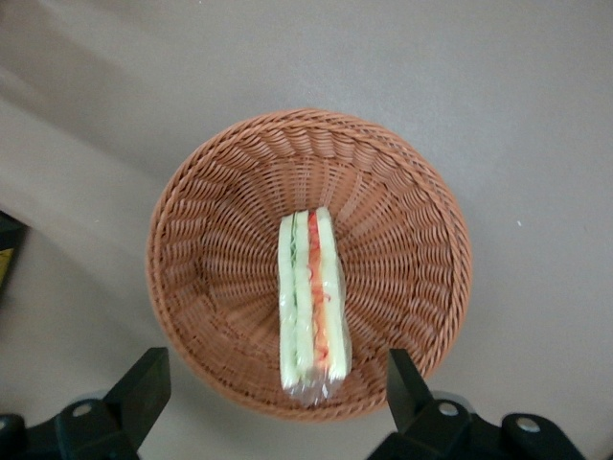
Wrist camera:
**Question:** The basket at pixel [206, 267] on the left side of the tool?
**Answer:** yes

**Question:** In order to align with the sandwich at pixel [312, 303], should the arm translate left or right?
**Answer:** right

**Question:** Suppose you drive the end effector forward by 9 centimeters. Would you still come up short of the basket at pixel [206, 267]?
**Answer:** yes

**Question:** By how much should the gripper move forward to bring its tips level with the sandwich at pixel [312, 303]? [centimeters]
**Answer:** 13.0 centimeters

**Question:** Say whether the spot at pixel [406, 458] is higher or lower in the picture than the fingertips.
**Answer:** lower

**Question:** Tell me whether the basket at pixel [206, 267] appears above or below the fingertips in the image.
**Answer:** above

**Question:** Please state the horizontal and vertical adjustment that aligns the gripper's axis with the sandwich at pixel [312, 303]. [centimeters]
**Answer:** right by 1.6 centimeters, down by 2.4 centimeters

